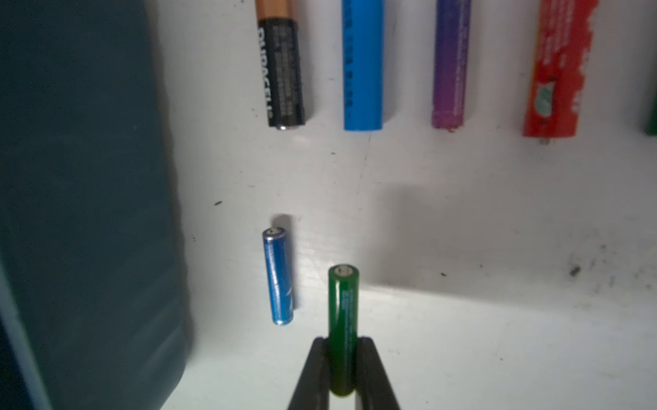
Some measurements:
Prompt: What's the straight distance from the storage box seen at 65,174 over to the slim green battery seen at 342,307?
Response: 90mm

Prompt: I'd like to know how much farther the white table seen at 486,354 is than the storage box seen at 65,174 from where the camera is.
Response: 35mm

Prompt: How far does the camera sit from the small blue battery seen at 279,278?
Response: 116mm

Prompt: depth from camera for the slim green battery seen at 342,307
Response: 82mm

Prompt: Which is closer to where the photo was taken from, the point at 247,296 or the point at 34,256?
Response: The point at 34,256

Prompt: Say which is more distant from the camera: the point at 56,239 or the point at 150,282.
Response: The point at 150,282

